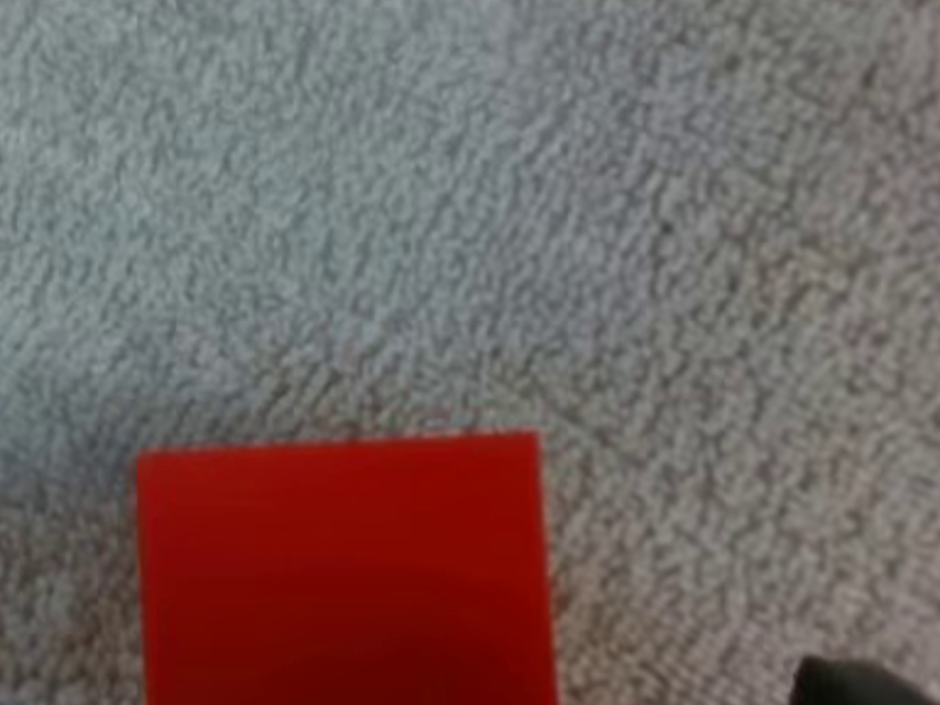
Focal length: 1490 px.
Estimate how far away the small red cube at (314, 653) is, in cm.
13.9
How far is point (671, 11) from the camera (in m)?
0.182
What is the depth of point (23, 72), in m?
0.184
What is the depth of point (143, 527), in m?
0.141
